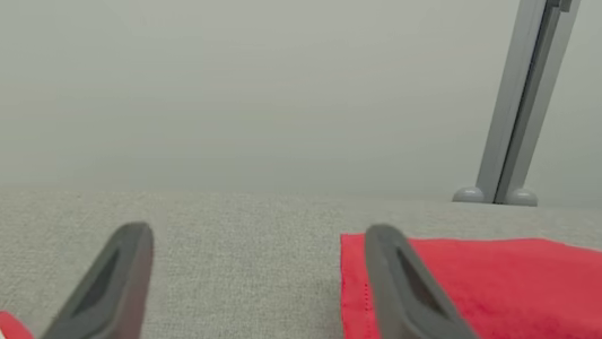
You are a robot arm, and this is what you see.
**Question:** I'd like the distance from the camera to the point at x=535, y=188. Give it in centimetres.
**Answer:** Around 74.5 centimetres

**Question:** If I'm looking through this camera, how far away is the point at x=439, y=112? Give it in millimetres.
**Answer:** Around 699 millimetres

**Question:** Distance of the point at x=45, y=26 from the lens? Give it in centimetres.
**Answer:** Around 65.2 centimetres

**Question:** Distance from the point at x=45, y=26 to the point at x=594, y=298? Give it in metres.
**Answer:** Around 0.636 metres

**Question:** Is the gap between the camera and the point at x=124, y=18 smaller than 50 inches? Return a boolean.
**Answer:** True

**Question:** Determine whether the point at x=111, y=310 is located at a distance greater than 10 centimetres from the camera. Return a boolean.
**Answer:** False

